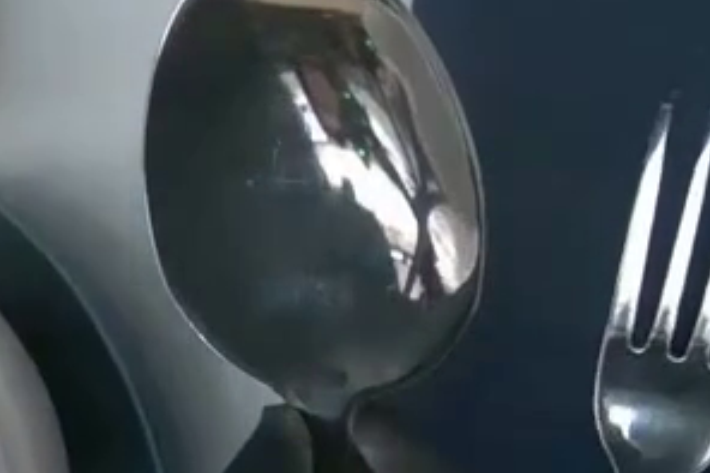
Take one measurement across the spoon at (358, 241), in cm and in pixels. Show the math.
Physical span: about 4.5 cm
Endpoints: (191, 323), (478, 184)
Span in pixels = sqrt((478 - 191)^2 + (323 - 184)^2) = 319 px
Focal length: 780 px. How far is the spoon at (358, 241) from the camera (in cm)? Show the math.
Depth = focal length * physical span / span in pixels = 780 * 4.5 / 319 = 11.0 cm
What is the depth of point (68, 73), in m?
0.207
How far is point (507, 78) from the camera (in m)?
0.139
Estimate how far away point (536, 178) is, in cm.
14.1
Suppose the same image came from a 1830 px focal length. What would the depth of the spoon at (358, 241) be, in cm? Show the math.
Depth = focal length * physical span / span in pixels = 1830 * 4.5 / 319 = 25.8 cm
